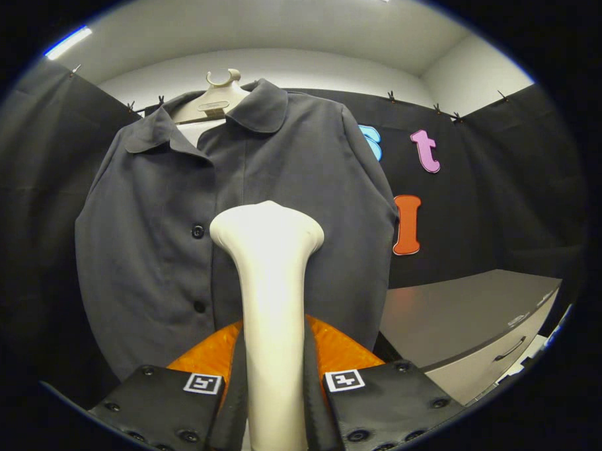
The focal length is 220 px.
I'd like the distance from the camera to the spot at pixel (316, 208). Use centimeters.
Around 25.0 centimeters.

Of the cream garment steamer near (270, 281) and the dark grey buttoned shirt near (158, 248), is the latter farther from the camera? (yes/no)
yes

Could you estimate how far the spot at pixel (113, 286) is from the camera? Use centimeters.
Depth: 19.7 centimeters.

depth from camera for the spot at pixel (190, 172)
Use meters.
Its depth is about 0.240 meters.

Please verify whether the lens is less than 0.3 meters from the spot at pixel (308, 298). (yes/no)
yes

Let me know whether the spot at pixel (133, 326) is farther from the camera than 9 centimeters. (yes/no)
yes

